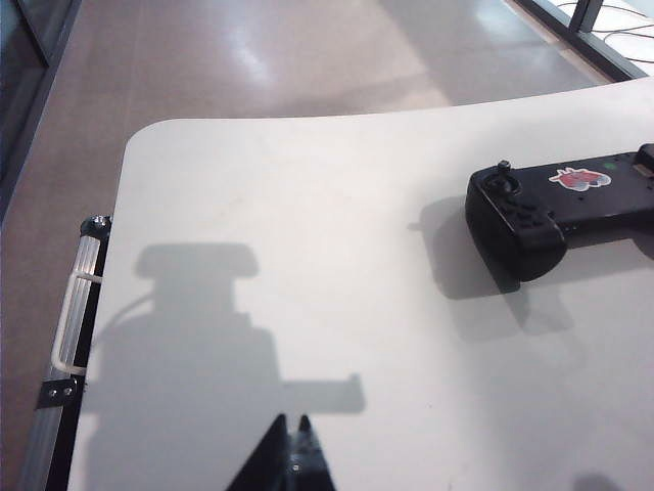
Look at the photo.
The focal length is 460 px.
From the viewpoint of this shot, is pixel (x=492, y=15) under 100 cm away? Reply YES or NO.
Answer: NO
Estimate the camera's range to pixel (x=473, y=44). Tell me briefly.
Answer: Looks like 215 cm.
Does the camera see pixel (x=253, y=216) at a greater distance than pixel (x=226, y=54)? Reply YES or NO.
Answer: NO
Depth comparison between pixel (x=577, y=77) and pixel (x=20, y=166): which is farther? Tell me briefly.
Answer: Probably pixel (x=577, y=77).
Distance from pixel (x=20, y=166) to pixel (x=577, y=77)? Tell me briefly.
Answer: 215 cm
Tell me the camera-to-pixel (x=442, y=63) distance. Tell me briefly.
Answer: I'd estimate 203 cm.
